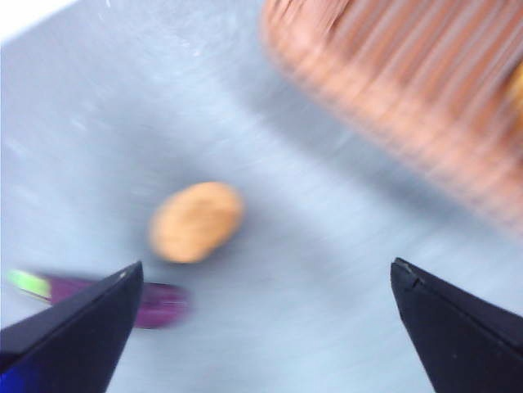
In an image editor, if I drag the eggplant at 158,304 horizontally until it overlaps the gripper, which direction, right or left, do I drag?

right

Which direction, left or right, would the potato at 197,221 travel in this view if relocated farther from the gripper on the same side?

left

